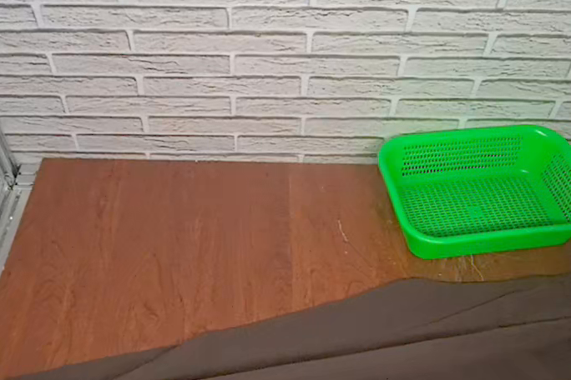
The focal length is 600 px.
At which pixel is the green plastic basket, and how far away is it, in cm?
(451, 192), 121.6 cm
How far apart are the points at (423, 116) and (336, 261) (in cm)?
35.6
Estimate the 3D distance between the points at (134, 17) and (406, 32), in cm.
46.9
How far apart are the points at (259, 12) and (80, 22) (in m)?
0.305
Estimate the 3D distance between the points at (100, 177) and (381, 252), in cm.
58.6
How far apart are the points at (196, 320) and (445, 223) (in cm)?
51.0
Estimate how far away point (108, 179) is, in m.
1.217
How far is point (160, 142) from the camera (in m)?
1.236
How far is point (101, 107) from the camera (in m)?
1.166
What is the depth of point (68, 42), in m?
1.062
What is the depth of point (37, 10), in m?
1.011
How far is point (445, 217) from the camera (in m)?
1.167
